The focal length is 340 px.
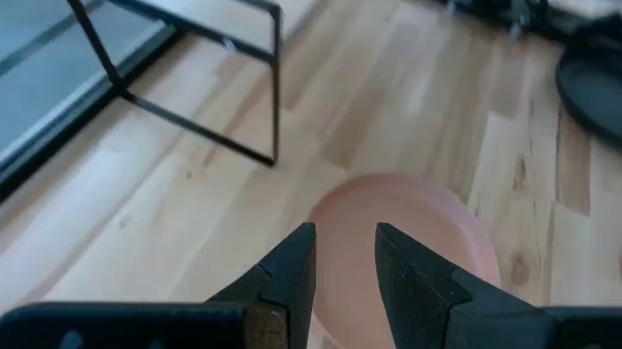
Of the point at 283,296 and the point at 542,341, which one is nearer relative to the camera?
the point at 542,341

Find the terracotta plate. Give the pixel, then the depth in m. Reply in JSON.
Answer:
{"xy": [421, 213], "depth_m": 0.350}

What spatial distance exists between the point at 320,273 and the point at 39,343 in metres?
0.284

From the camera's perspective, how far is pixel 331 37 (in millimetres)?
484

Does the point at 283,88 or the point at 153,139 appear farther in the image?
the point at 283,88

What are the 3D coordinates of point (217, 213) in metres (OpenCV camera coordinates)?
(-0.092, 0.039, 0.332)

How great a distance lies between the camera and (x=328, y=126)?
15.75 inches

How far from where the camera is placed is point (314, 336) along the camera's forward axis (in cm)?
28.2

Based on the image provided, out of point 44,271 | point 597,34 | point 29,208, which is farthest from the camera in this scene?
point 597,34

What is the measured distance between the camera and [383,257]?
3.74 inches

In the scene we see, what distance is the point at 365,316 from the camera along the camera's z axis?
0.961 ft

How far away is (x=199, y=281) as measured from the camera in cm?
29.7

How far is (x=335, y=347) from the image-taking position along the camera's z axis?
0.912 ft

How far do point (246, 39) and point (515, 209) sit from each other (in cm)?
32.8

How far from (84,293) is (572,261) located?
46.6cm

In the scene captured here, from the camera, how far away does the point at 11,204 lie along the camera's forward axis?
0.318m

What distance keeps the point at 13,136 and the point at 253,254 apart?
0.267 meters

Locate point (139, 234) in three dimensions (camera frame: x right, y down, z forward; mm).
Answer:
(-160, 56, 314)
